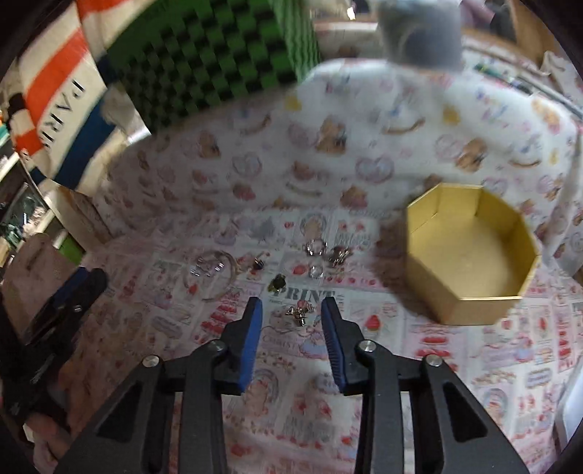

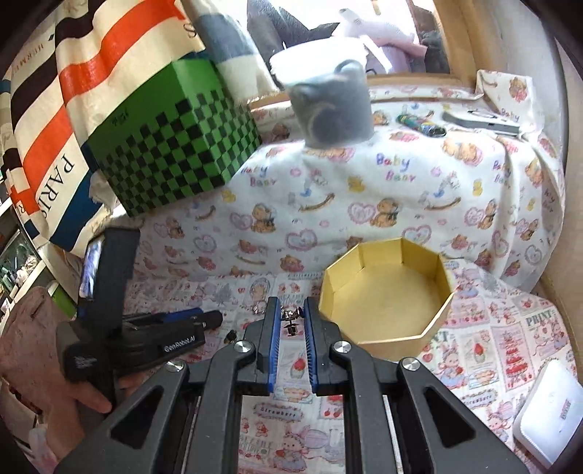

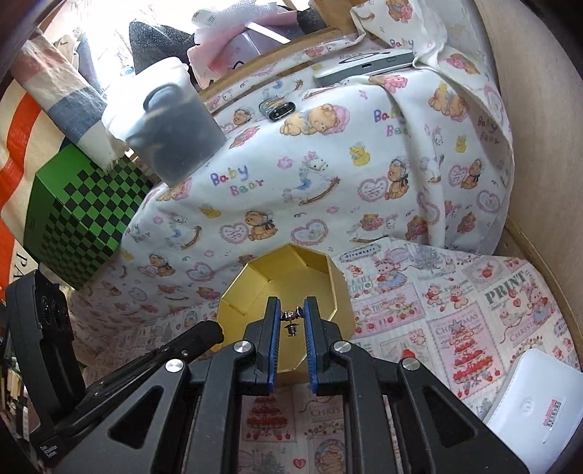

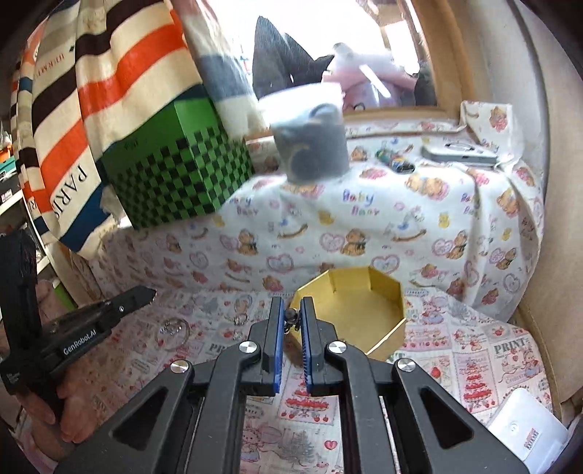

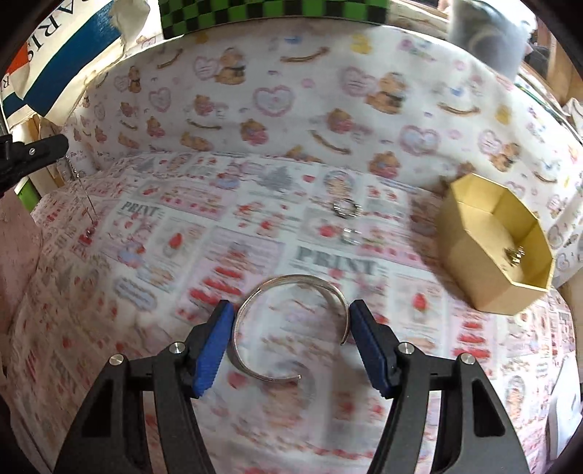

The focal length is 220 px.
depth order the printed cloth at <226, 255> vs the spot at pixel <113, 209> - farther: the spot at pixel <113, 209>
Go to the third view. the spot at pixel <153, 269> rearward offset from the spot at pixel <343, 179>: 6.5 cm
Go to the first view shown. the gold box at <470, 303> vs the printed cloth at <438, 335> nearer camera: the gold box
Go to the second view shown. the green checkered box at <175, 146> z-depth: 17.3 cm
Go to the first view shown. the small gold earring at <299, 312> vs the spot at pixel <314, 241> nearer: the small gold earring at <299, 312>
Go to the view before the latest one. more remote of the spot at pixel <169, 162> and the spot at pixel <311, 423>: the spot at pixel <169, 162>
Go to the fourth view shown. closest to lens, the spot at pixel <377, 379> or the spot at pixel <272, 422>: the spot at pixel <377, 379>
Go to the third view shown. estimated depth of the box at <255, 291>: 23.9 cm
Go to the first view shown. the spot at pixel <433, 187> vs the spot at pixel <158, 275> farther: the spot at pixel <158, 275>
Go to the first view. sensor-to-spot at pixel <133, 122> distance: 22.8 cm
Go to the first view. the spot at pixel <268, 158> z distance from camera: 21.4 cm
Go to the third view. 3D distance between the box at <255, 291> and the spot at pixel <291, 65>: 25.9 cm
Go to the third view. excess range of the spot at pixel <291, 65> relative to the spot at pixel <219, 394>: 13.5 cm
